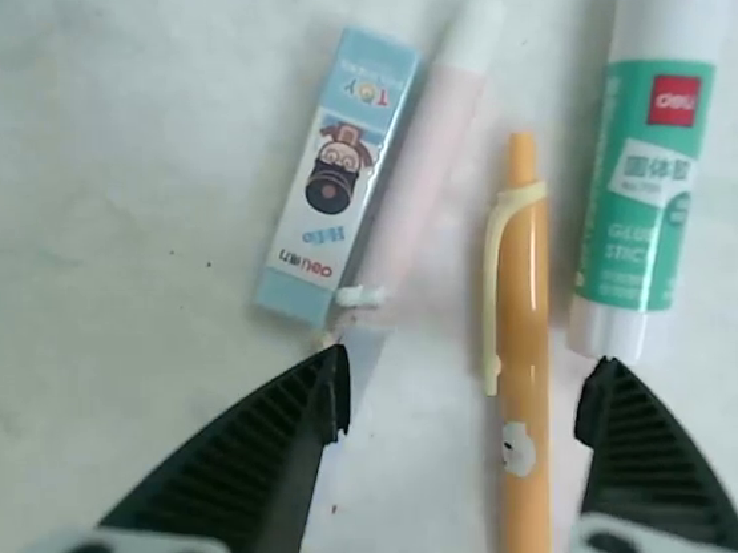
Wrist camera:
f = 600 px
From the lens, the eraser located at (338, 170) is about 12.0cm away.
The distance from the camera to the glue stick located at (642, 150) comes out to 11.4cm.
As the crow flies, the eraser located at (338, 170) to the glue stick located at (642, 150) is 5.9cm.
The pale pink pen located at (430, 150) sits 12.4cm from the camera.
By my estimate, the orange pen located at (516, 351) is 13.4cm from the camera.
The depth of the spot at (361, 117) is 11.8cm.
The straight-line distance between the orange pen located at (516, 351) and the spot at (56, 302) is 10.9cm.
